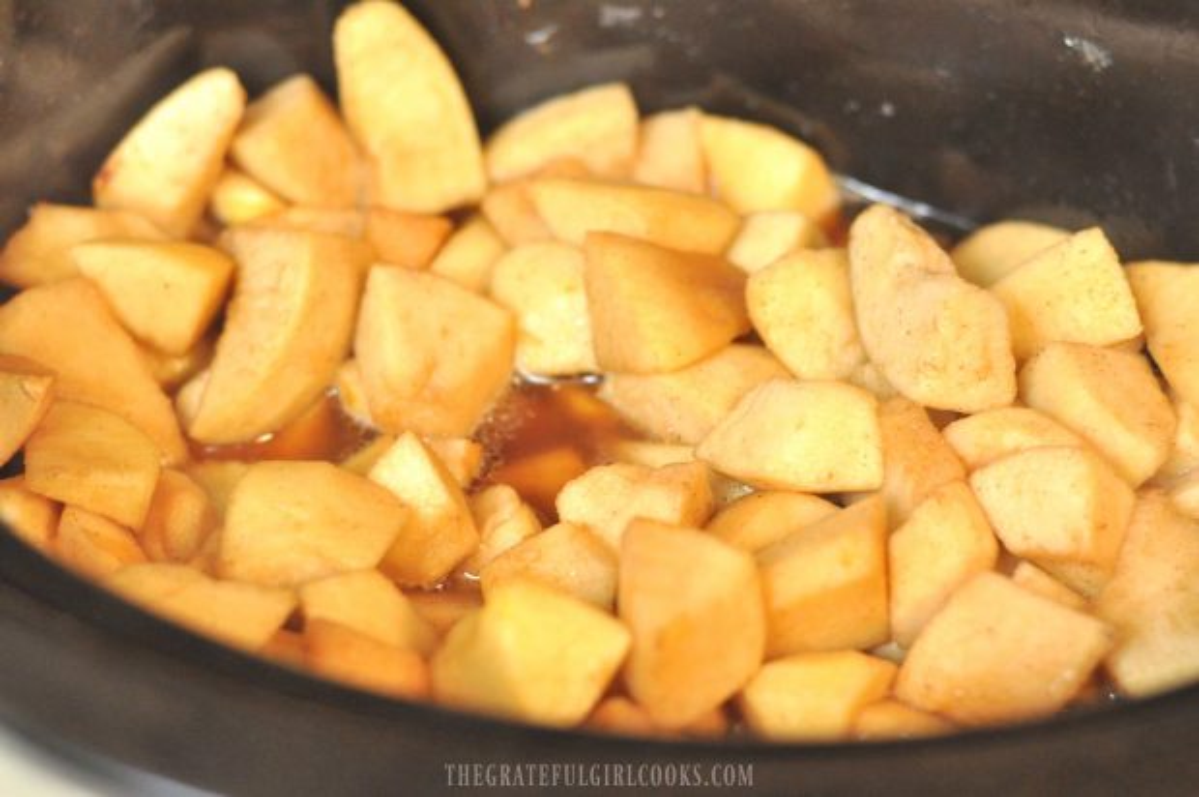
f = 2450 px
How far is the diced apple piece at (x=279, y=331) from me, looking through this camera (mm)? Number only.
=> 470
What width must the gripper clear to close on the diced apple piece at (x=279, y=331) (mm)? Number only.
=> 24
